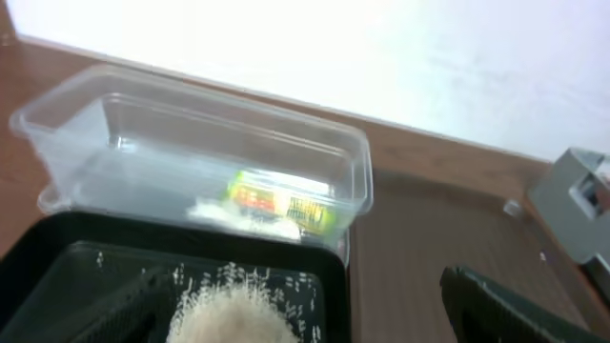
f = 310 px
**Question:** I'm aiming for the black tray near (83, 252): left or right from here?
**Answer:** Left.

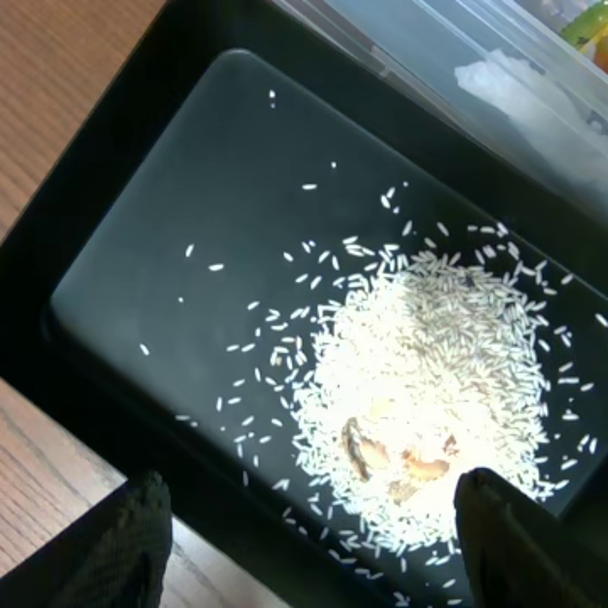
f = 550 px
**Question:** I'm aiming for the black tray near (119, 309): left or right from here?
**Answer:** Left.

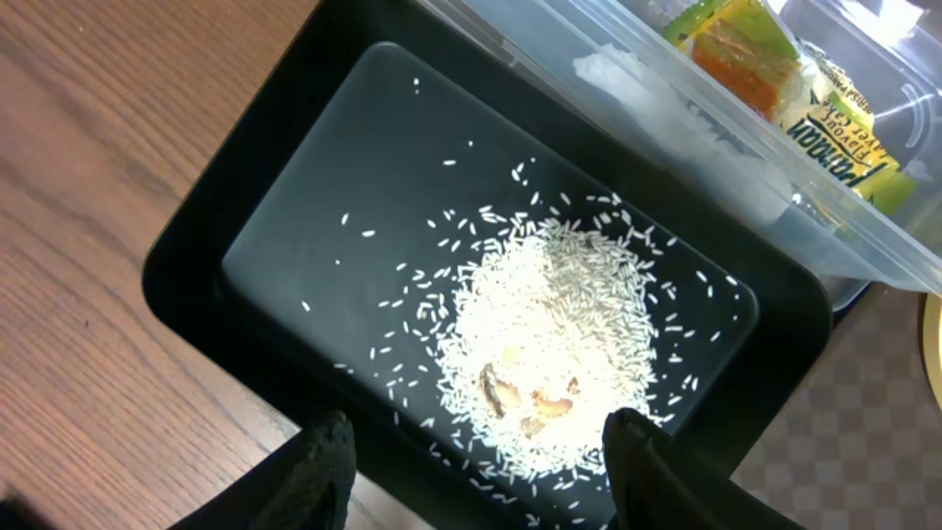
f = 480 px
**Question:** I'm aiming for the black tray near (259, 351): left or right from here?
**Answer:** Left.

